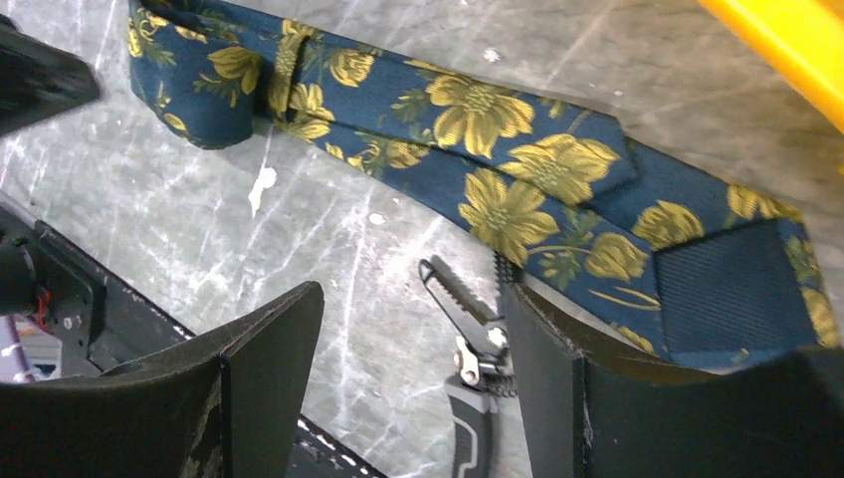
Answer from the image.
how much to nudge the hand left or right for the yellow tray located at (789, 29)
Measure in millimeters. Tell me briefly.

Measured left/right from the fingertips, the yellow tray located at (789, 29) sits 87 mm right.

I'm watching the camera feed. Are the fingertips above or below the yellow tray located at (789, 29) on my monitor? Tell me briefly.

The fingertips appear below the yellow tray located at (789, 29) in the picture.

